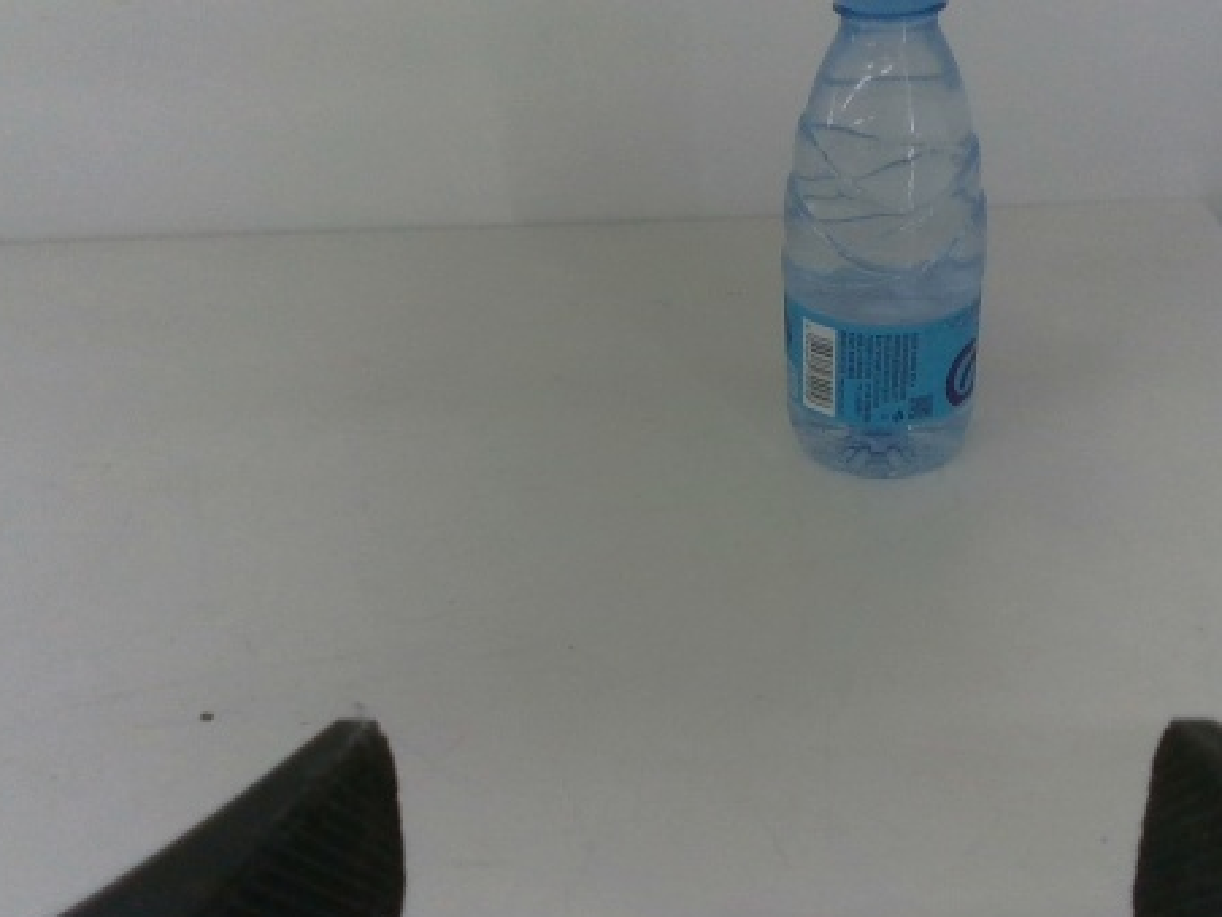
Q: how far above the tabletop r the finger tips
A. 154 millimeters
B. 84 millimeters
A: A
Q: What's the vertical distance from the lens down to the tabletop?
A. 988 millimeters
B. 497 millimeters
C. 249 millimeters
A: C
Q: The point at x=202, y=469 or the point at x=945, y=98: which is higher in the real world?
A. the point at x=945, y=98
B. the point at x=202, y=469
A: A
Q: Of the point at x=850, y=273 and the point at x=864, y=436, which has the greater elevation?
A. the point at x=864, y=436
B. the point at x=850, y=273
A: B
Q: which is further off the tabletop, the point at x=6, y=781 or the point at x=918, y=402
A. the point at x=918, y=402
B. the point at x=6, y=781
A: A
